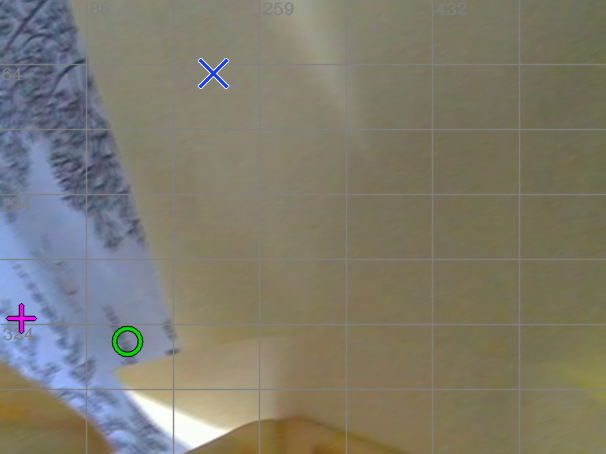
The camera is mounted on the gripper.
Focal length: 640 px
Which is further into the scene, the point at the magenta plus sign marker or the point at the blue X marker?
The point at the magenta plus sign marker
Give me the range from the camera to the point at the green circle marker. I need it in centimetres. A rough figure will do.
12 cm
